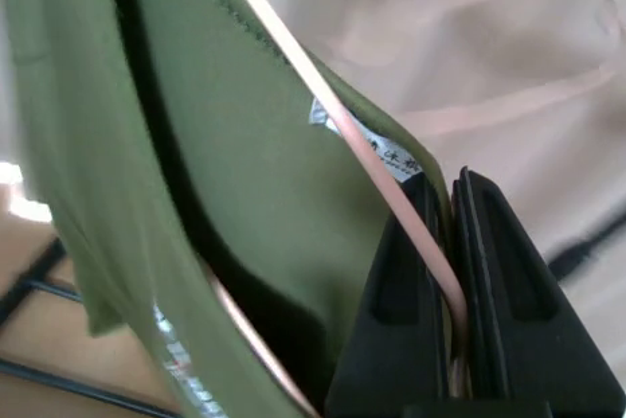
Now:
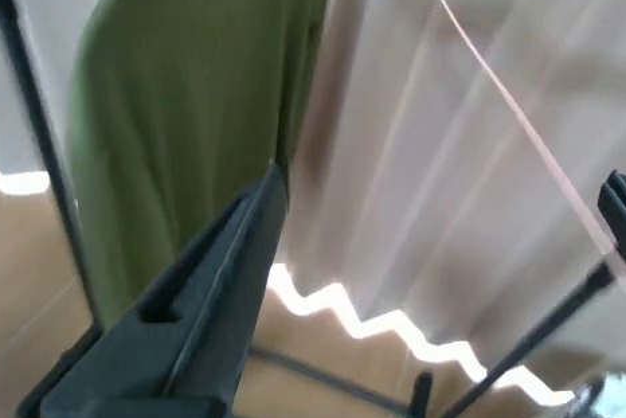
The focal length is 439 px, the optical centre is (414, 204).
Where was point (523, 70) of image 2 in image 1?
[474, 55]
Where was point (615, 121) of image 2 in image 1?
[569, 114]
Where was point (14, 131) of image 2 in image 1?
out of view
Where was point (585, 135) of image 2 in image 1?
[536, 126]
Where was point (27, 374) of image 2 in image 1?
out of view
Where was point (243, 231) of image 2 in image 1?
on the gripper
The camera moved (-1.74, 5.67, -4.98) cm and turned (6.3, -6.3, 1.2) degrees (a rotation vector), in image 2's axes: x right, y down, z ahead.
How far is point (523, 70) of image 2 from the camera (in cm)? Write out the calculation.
Same point in image 1: (474, 55)
Lens distortion: small
Without the rotation = (474, 55) rotated by (-6.3, 6.3, -1.2) degrees = (519, 103)
Disparity in y = 103 − 70 = 33 px
Pixels from centre = 103 − 204 = -101 px
Depth = (focal length × move down − pixels from centre × move ahead) ÷ disparity = (439 × 5.67 − (-101) × (-4.98)) ÷ 33 = (2489.13 − 502.98) ÷ 33 = 1986.15 ÷ 33 = 60.2 cm
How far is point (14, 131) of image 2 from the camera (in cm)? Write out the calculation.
Same point in image 1: out of view, so can't triangulate
Depth by eye ≈ 78.4 cm
